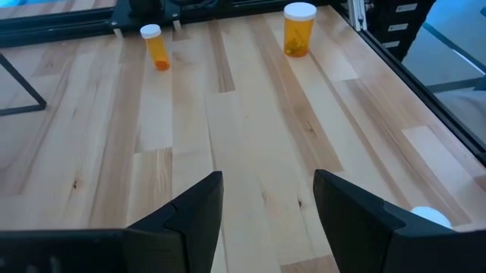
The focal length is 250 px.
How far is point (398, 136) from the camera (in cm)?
27.9
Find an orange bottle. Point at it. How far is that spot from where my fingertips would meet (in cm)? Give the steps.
Where the fingertips would meet: at (268, 182), depth ≈ 11.0 cm
Orange bottle: at (150, 32), depth ≈ 33.1 cm
Forward = object depth − fingertip depth = 33.1 − 11.0 = 22.1 cm
Right of the fingertips ≈ -13.9 cm
Down from the fingertips ≈ -16.3 cm
Distance = √(forward² + right² + down²) = √(22.1² + (-13.9)² + (-16.3)²) = 30.8 cm
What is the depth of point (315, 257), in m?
0.203
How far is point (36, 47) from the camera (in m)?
0.436
